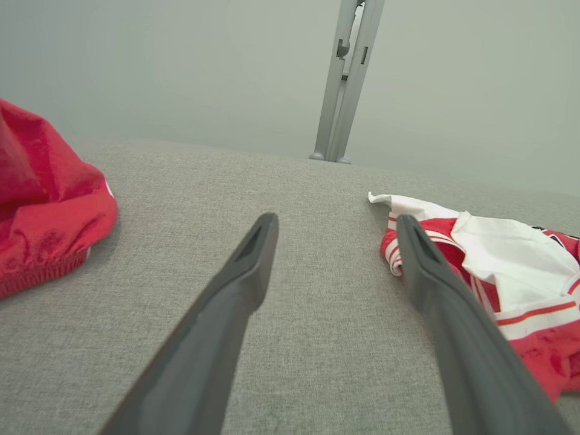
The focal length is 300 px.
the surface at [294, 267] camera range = 0.243 meters
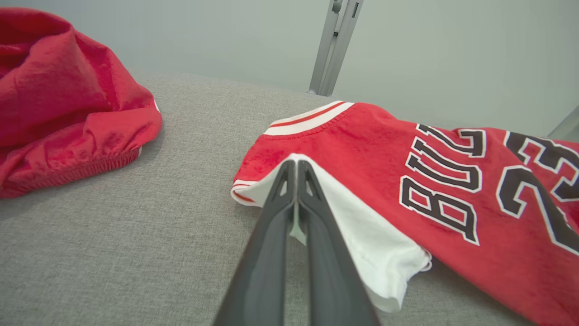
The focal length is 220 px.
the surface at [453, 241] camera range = 0.162 meters
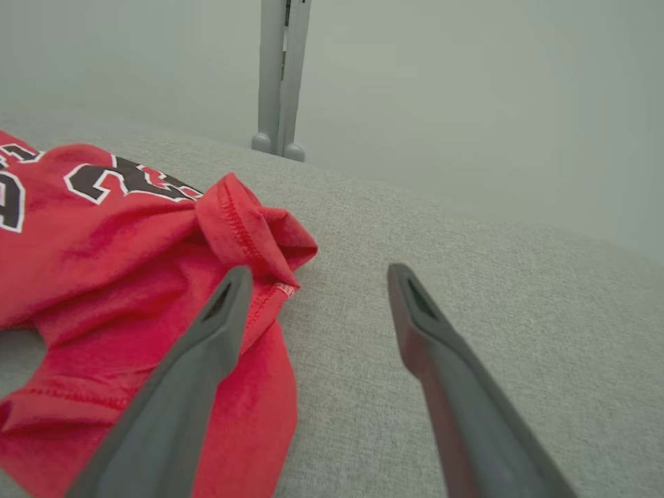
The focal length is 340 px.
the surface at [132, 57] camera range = 0.611 meters
